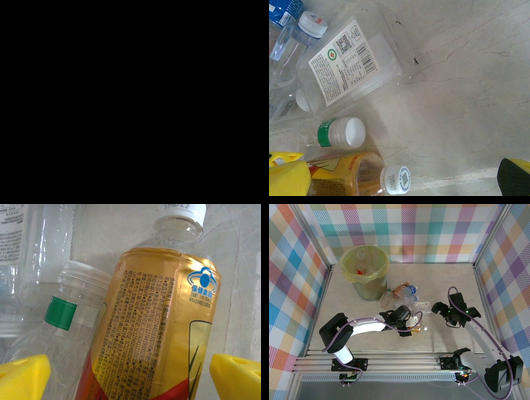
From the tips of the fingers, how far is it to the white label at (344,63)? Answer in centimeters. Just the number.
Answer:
14.5
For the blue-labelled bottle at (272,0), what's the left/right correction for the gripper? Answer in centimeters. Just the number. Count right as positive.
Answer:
-16.2
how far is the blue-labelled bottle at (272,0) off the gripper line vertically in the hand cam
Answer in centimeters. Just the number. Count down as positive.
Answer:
-7.8
